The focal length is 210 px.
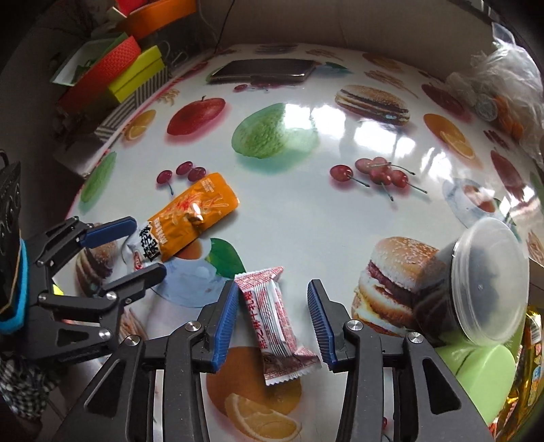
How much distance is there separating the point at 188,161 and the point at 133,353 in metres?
0.188

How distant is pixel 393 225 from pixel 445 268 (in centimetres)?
5.7

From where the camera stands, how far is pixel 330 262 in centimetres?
13.6

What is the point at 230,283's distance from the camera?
0.120m

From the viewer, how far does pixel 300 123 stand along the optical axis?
0.193 meters

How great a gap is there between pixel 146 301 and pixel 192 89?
0.326 m

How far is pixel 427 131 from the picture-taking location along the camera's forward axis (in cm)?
16.9

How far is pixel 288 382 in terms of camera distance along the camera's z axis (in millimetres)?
108

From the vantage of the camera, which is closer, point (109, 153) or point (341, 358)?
point (341, 358)

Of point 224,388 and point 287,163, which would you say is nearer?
point 224,388

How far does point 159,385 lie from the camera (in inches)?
4.57

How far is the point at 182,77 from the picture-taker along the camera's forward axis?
0.320m

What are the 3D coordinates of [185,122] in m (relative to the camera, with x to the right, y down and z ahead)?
(-0.111, -0.141, 0.231)

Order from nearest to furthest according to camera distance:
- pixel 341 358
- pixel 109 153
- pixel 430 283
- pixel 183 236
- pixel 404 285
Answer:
pixel 341 358 → pixel 430 283 → pixel 404 285 → pixel 183 236 → pixel 109 153

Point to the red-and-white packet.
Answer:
[277,320]

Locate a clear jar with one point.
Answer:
[476,282]

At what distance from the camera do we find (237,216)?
0.161 meters

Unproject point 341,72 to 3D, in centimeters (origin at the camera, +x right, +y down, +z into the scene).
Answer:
(10.6, -23.6, 23.4)

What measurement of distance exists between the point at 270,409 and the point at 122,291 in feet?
0.416
